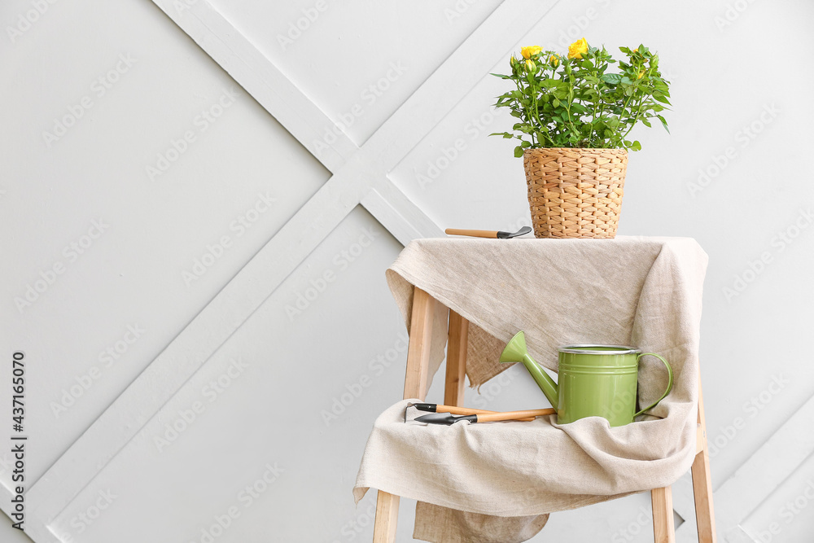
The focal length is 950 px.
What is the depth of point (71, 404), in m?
2.281
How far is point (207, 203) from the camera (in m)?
2.261
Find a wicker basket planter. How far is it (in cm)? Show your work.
Pixel: (575, 190)
Opposite edges: (528, 190), (622, 192)
Size in pixels = sqrt((622 - 528)^2 + (192 - 190)^2) = 94 px
Real size: about 15.8 cm
Distance from the camera = focal length * real size / size in pixels = 950 * 15.8 / 94 = 159.7 cm
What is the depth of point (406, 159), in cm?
221.9
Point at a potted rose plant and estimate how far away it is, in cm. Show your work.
Pixel: (579, 131)
Opposite edges: (562, 237), (594, 48)
Size in pixels = sqrt((594 - 562)^2 + (237 - 48)^2) = 192 px
Real size: about 32.4 cm
Distance from the camera = focal length * real size / size in pixels = 950 * 32.4 / 192 = 160.3 cm
